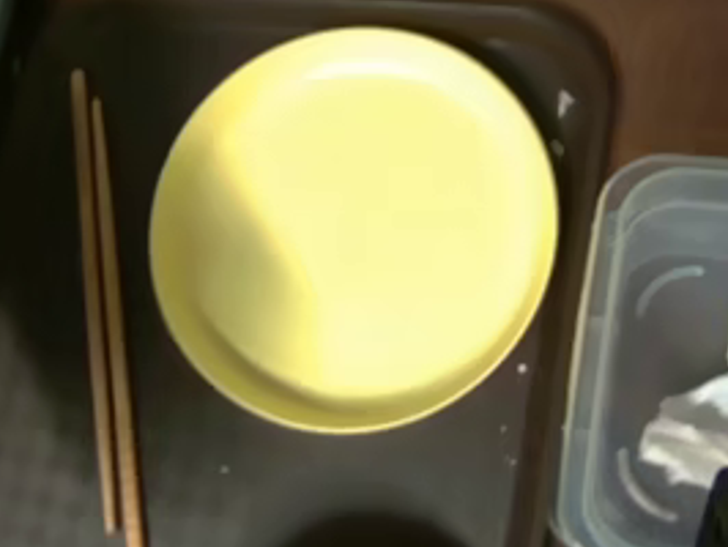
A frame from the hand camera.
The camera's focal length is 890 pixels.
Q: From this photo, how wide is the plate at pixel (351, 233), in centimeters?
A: That'd be about 18.6 centimeters.
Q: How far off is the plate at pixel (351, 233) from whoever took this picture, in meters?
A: Its depth is about 0.414 meters.
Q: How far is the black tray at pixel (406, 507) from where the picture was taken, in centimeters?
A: Estimated at 37.8 centimeters.
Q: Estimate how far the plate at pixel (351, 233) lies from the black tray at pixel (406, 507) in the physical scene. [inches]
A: That's roughly 4.8 inches.
